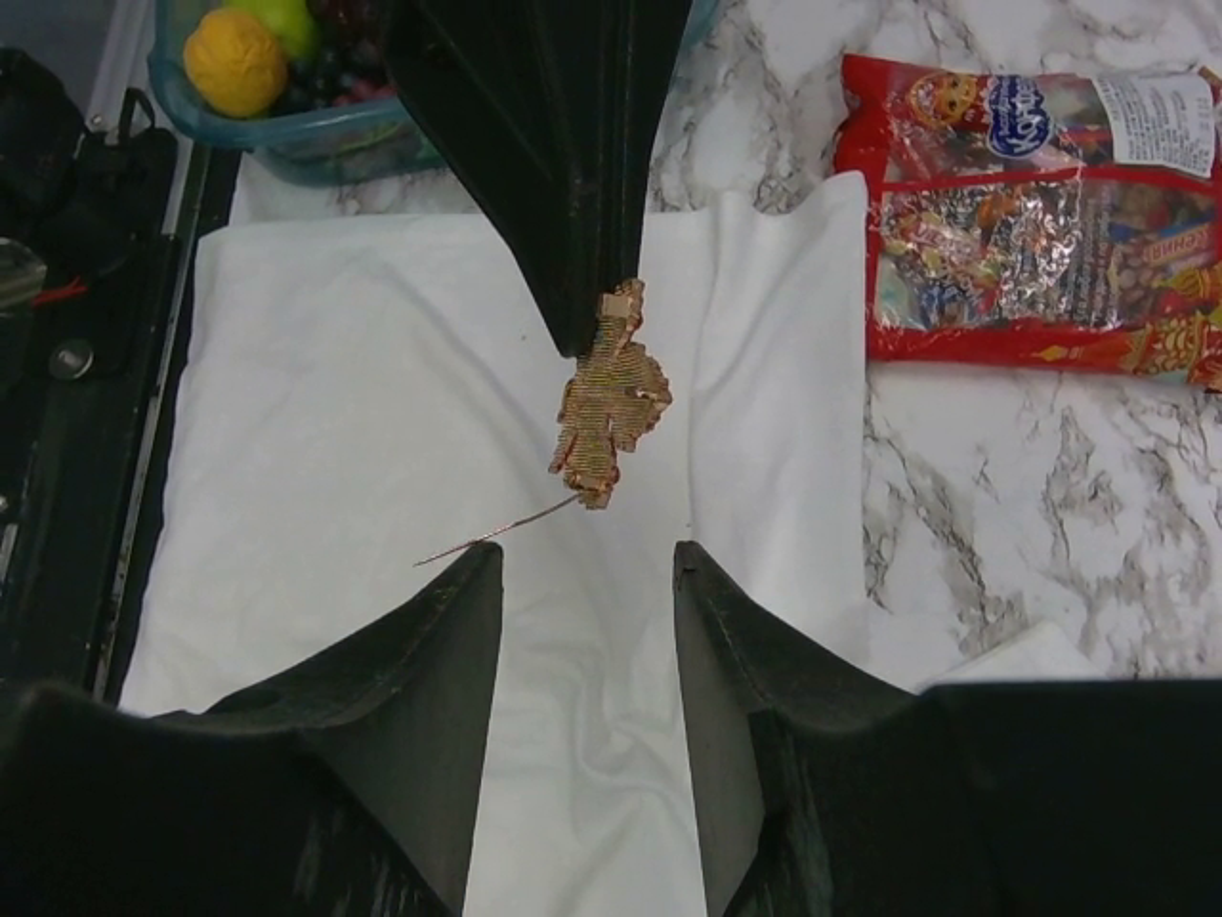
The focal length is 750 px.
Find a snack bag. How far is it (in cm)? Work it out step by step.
Position in the image: (1041, 211)
Edge pixels: (1023, 364), (1036, 76)
Apparent size = sqrt((1036 - 1023)**2 + (364 - 76)**2) = 288 px
Physical size ~ 17.1 cm
Distance from the camera = focal length * physical size / apparent size = 750 * 17.1 / 288 = 44.5 cm
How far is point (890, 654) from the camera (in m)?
0.40
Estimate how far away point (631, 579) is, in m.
0.41
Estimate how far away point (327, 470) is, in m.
0.46
